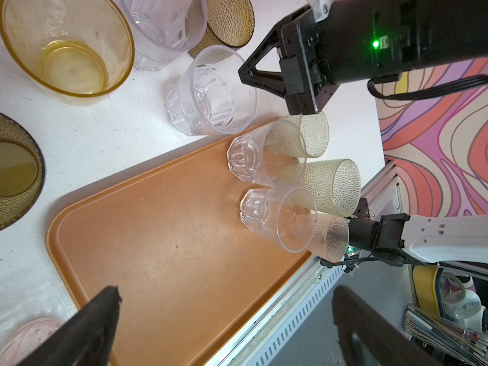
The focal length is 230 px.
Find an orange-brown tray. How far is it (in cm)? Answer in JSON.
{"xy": [157, 237], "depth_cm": 29.1}
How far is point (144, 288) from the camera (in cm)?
28.3
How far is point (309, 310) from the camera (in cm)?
46.8
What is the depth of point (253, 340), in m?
0.384
